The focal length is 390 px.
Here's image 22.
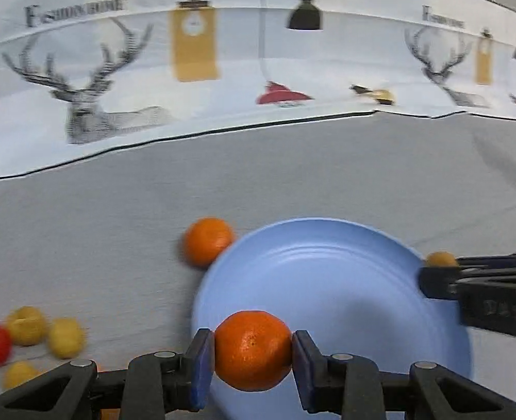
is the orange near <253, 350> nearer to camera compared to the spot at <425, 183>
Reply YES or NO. YES
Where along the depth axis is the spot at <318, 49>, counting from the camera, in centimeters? about 55.4 cm
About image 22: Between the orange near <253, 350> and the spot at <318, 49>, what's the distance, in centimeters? about 52.2 cm
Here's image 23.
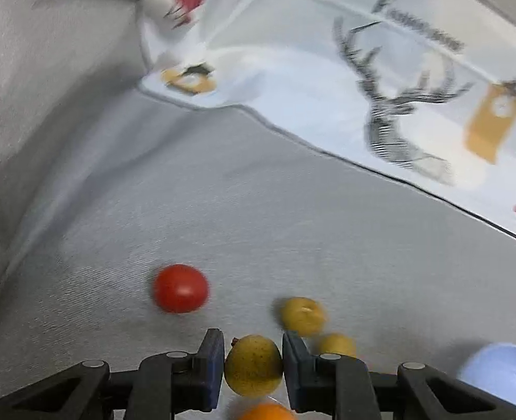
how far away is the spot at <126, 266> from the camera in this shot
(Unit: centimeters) about 24.5 cm
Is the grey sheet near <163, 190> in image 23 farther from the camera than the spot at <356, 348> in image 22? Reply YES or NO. YES
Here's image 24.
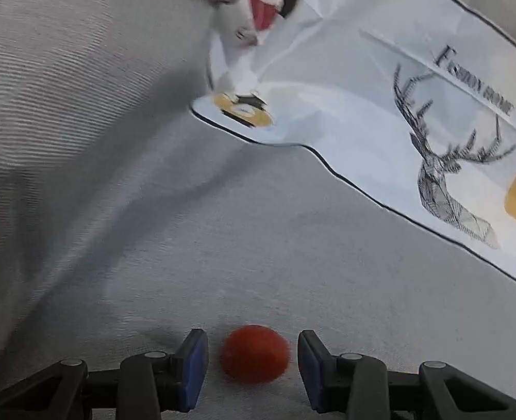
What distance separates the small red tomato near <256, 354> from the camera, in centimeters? about 17.5 cm
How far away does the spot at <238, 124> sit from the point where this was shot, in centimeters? about 33.9 cm
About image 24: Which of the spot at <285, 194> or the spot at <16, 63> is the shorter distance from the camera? the spot at <16, 63>
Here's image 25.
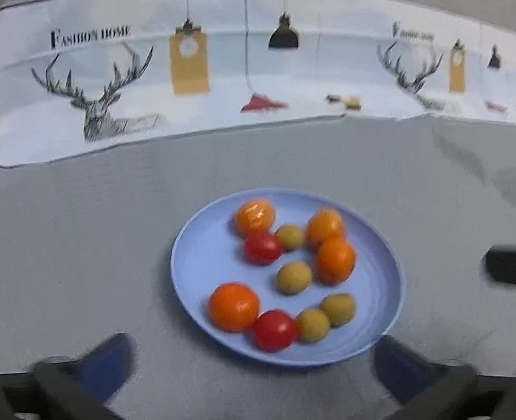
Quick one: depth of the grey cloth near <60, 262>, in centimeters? about 31.5 cm
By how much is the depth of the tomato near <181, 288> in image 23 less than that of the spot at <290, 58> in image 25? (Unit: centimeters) 41.9 cm
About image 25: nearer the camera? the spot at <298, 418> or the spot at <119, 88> the spot at <298, 418>
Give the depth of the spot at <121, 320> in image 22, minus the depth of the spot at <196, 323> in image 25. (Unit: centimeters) -3.9 cm
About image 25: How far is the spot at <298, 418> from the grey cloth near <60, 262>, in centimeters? about 24.6 cm
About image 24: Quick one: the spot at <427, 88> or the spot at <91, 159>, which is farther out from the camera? the spot at <427, 88>
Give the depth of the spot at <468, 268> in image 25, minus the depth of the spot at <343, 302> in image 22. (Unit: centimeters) 8.8 cm
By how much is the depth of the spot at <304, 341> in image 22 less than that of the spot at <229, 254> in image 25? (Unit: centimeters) 21.7 cm
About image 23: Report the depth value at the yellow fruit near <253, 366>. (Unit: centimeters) about 13.2 cm
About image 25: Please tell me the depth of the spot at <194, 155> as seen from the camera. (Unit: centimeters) about 47.2 cm
